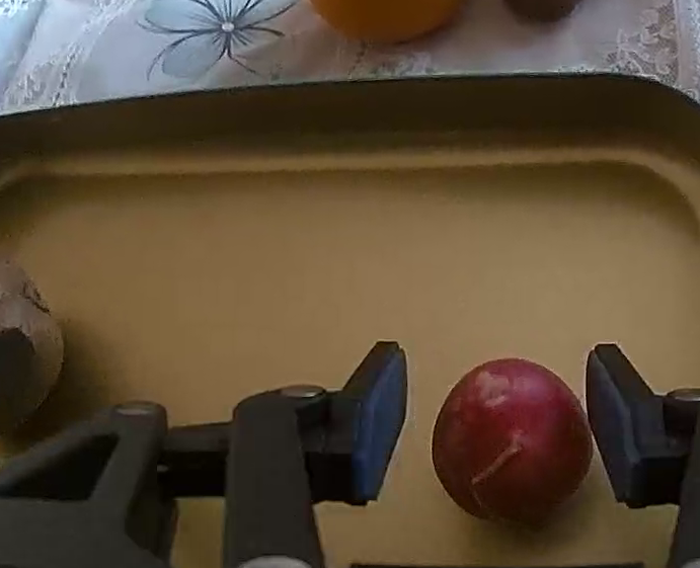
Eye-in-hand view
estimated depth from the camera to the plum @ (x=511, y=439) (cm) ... 13
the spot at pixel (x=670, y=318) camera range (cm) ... 20
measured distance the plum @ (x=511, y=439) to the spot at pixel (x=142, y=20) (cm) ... 26
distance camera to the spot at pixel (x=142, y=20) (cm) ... 31
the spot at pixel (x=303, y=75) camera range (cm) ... 28
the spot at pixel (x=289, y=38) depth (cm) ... 30
